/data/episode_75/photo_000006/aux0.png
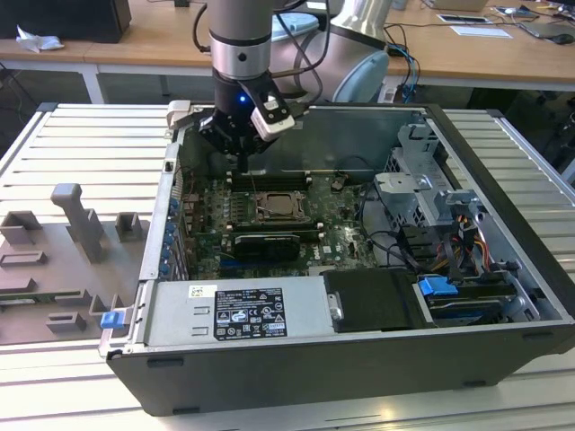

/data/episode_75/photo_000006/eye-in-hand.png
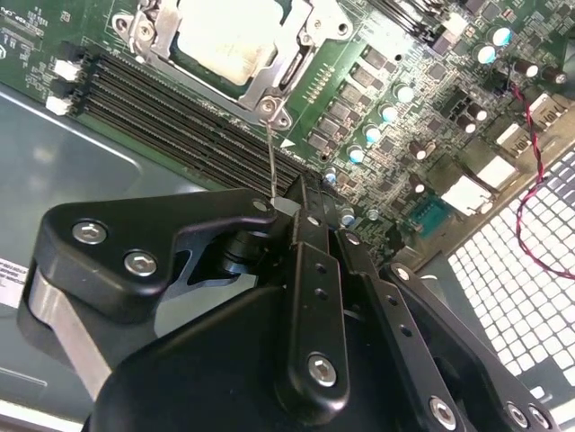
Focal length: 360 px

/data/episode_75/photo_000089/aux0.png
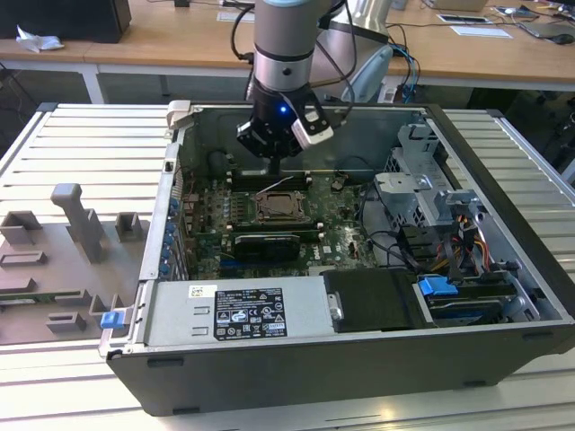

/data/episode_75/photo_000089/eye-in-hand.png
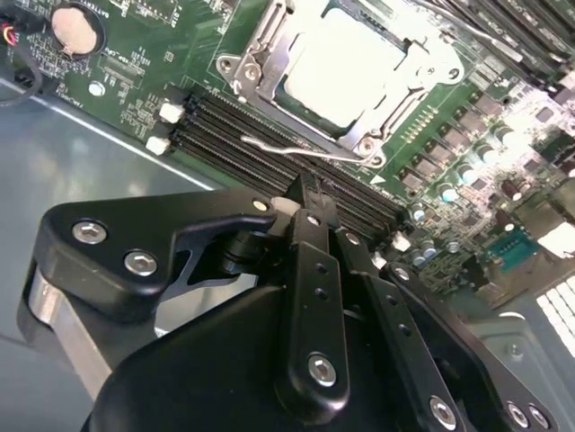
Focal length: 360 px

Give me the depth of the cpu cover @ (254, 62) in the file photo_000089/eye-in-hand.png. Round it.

17 centimetres

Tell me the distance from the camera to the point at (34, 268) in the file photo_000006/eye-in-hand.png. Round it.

7 centimetres

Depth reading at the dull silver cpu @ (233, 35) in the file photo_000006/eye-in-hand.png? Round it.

17 centimetres

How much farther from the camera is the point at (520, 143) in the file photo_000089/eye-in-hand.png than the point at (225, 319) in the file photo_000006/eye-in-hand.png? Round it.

11 centimetres

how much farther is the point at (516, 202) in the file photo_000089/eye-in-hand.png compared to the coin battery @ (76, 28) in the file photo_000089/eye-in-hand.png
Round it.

5 centimetres

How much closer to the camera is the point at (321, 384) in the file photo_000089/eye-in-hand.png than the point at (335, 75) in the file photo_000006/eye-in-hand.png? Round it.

13 centimetres

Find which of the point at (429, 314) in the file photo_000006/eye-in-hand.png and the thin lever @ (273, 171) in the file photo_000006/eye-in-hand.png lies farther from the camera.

The thin lever @ (273, 171) in the file photo_000006/eye-in-hand.png

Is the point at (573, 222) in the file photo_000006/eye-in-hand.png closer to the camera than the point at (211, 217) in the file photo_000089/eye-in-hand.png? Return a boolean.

False

